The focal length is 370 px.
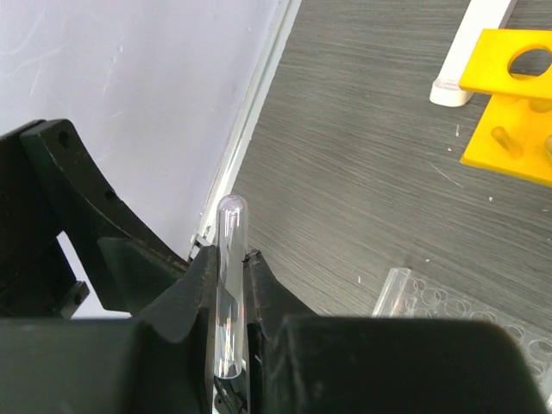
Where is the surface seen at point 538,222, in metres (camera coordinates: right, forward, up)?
(0.201, 0.308, -0.012)

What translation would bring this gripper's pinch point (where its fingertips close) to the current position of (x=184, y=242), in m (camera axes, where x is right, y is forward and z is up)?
(-0.134, 0.458, -0.039)

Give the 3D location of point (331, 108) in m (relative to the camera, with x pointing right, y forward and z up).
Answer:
(0.062, 0.434, 0.112)

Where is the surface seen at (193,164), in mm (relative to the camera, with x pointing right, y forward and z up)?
(-127, 563, 65)

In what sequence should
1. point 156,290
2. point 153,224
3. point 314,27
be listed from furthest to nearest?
point 153,224 > point 314,27 > point 156,290

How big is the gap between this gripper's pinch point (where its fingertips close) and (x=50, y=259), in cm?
8.7

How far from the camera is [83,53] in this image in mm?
399

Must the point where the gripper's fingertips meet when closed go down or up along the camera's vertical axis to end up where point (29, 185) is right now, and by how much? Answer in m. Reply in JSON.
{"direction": "up", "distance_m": 0.029}

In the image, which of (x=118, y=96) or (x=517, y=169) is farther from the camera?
(x=118, y=96)

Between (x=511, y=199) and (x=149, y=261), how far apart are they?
0.294 m

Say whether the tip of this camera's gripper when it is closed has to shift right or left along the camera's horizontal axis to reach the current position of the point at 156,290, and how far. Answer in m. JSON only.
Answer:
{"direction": "left", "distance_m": 0.037}

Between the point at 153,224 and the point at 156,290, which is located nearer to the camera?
the point at 156,290

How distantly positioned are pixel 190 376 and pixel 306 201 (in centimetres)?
38.4

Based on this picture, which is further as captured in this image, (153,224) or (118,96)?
(153,224)

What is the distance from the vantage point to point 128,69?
17.36 inches

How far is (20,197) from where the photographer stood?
0.142 meters

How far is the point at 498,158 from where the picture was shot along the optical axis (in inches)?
12.44

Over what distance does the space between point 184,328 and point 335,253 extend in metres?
0.352

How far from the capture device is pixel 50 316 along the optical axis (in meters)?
0.156

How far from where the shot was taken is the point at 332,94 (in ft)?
1.432

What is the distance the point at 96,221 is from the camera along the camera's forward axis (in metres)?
0.155

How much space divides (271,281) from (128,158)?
43.9cm

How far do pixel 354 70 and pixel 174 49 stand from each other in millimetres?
228

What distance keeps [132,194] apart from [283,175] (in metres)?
0.217

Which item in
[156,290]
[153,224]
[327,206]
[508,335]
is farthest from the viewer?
[153,224]

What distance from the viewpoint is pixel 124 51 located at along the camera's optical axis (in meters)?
0.430

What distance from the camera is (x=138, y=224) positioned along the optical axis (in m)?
0.165
